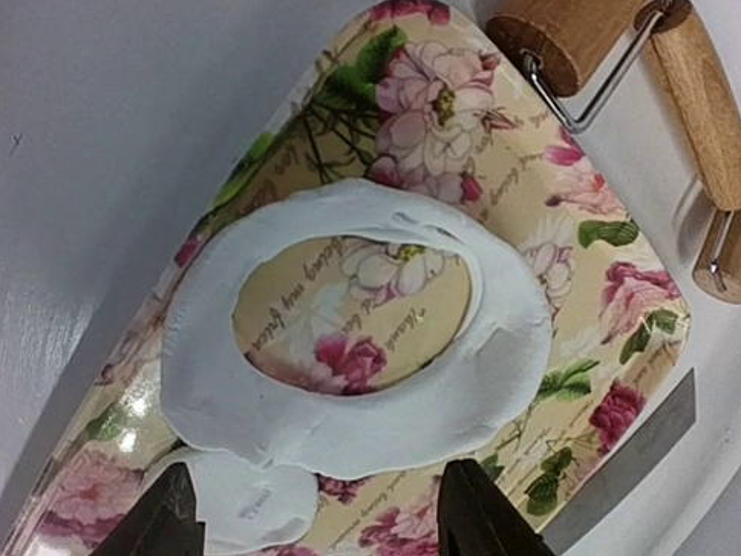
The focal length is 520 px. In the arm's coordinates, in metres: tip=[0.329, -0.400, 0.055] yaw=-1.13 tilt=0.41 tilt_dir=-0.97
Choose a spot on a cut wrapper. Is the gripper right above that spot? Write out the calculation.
Cut wrapper: at (244, 507)
Where the gripper would land: (263, 374)
Gap right in the image: about -0.010 m
Gap up in the image: about -0.050 m
Image right, in the arm's axes = (cos(yaw), sin(yaw)) = (cos(-1.13), sin(-1.13)) = (0.427, -0.904)
Image up, in the arm's axes = (-sin(yaw), cos(yaw)) = (0.904, 0.427)
Move = gap right * image right + gap up * image up = -0.010 * (0.427, -0.904) + (-0.050) * (0.904, 0.427) = (-0.049, -0.012) m
Goal = tip + move = (0.329, -0.400) + (-0.049, -0.012) = (0.280, -0.412) m
Length of the move = sqrt((-0.049)^2 + (-0.012)^2) = 0.050 m
Lined up (within 0.02 m)? 0.050 >= 0.02, so no
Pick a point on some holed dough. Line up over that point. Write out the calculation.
Holed dough: at (354, 402)
Where the gripper would land: (263, 374)
Gap right in the image: about 0.026 m
Gap up in the image: about -0.018 m
Image right, in the arm's axes = (cos(yaw), sin(yaw)) = (cos(-1.13), sin(-1.13)) = (0.427, -0.904)
Image up, in the arm's axes = (-sin(yaw), cos(yaw)) = (0.904, 0.427)
Move = gap right * image right + gap up * image up = 0.026 * (0.427, -0.904) + (-0.018) * (0.904, 0.427) = (-0.005, -0.031) m
Goal = tip + move = (0.329, -0.400) + (-0.005, -0.031) = (0.324, -0.431) m
Length of the move = sqrt((-0.005)^2 + (-0.031)^2) = 0.031 m
Lined up already (within 0.02 m)? 0.031 >= 0.02, so no
